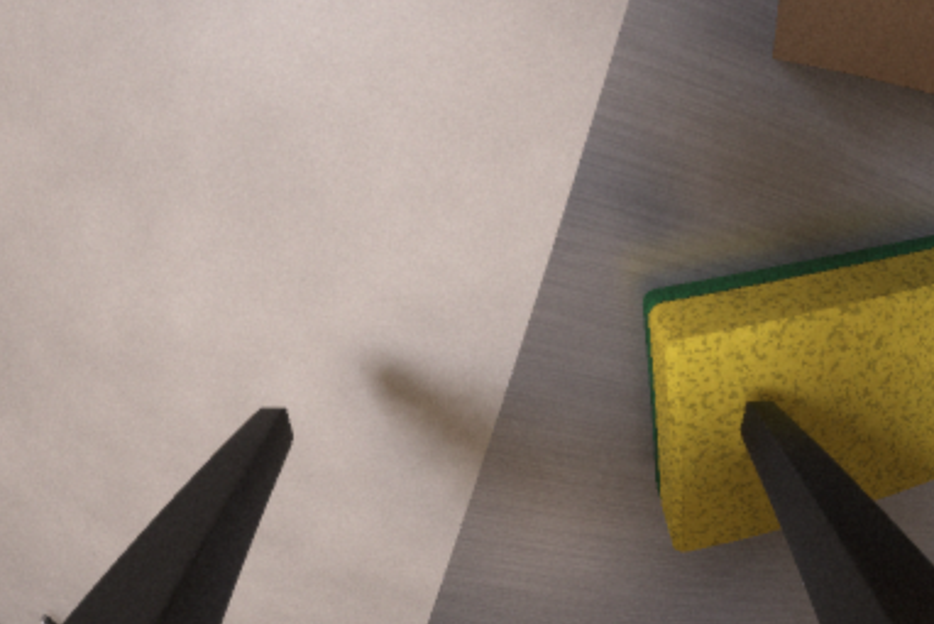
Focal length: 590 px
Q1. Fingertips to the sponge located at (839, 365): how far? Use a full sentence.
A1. Measured from the fingertips, the sponge located at (839, 365) is 2.7 inches away.

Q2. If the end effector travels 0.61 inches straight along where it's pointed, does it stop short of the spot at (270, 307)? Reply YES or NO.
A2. YES

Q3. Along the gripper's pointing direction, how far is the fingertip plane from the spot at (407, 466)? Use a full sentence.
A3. The spot at (407, 466) lies ahead of the gripper tips, along the gripper axis, by 1.3 inches.

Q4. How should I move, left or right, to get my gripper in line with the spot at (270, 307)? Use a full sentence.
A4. To center on the spot at (270, 307), the arm must translate left.

